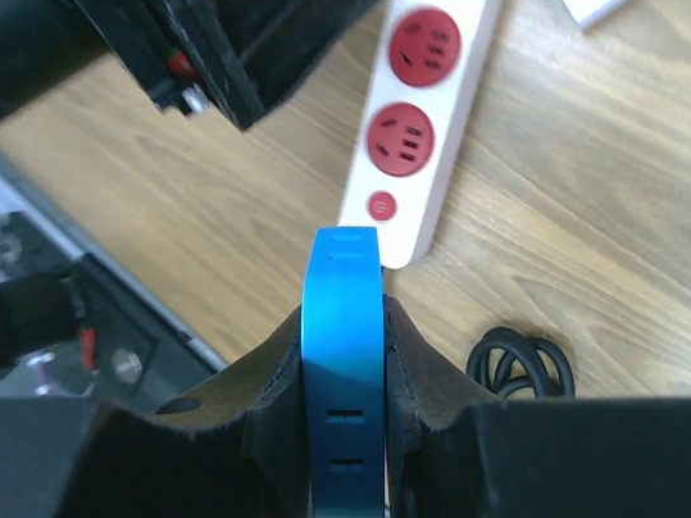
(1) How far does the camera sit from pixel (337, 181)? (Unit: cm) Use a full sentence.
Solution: Looking through the camera, pixel (337, 181) is about 30.5 centimeters away.
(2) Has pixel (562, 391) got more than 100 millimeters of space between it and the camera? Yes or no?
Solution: yes
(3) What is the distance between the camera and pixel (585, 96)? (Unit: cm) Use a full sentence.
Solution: Pixel (585, 96) has a depth from the camera of 23.2 centimeters.
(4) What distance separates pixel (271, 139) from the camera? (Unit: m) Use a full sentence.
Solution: From the viewpoint of this photo, pixel (271, 139) is 0.322 meters away.
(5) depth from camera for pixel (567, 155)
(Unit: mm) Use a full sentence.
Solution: Looking through the camera, pixel (567, 155) is about 241 millimeters away.
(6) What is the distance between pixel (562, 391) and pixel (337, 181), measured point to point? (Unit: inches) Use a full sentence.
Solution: The distance of pixel (562, 391) from pixel (337, 181) is about 6.7 inches.
